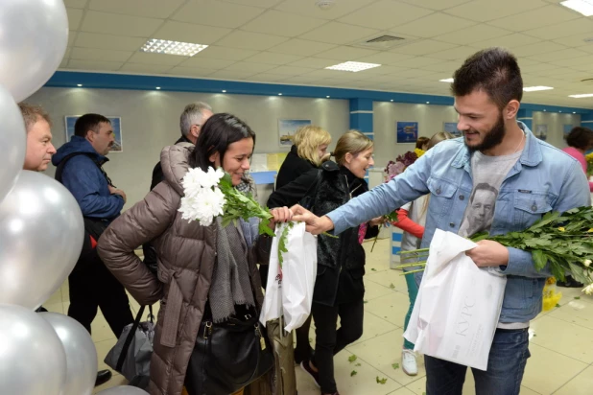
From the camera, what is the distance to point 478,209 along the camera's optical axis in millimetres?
1366

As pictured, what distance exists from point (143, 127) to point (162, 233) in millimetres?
6546

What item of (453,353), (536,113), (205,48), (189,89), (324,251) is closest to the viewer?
(453,353)

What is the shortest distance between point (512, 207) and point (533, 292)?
301 mm

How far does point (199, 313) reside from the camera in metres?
1.49

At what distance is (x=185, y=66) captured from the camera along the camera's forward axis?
655 centimetres

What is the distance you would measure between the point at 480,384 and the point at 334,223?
0.78 metres

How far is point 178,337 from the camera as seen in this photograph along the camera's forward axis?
4.91ft

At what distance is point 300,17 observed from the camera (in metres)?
4.40

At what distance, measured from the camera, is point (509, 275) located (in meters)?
1.29

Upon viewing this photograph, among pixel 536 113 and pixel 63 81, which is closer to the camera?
pixel 63 81

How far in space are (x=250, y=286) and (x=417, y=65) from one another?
6.71m

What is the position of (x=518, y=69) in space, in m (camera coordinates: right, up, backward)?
(0.69, 0.40, -1.21)

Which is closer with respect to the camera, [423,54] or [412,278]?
[412,278]

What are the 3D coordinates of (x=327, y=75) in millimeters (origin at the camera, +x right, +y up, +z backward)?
(636, 2495, -7918)

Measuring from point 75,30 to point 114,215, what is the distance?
3177mm

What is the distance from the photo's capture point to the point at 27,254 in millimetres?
1058

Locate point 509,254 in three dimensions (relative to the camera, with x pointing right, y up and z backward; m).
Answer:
(0.66, -0.18, -1.19)

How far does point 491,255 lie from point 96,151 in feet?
7.85

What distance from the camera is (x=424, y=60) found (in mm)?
6848

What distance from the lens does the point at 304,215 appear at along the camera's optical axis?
5.15 ft

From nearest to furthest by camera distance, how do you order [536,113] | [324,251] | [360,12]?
[324,251] < [360,12] < [536,113]

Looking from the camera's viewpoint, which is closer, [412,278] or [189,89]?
[412,278]
